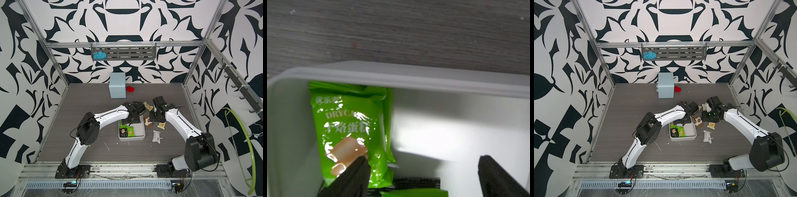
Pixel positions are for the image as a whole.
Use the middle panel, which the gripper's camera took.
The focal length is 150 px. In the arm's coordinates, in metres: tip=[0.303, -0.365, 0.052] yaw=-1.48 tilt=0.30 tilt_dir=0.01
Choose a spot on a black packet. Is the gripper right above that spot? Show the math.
Black packet: at (416, 182)
Going straight down, the gripper lands at: (418, 139)
Error right in the image ≈ -0.002 m
Error up in the image ≈ -0.036 m
Image right, in the arm's axes = (cos(yaw), sin(yaw)) = (cos(-1.48), sin(-1.48)) = (0.091, -0.996)
Image up, in the arm's axes = (-sin(yaw), cos(yaw)) = (0.996, 0.091)
Move = error right * image right + error up * image up = -0.002 * (0.091, -0.996) + (-0.036) * (0.996, 0.091) = (-0.036, -0.001) m
Goal = tip + move = (0.303, -0.365) + (-0.036, -0.001) = (0.267, -0.366) m
Length of the move = sqrt((-0.036)^2 + (-0.001)^2) = 0.036 m
Lined up (within 0.02 m)? 0.036 >= 0.02, so no
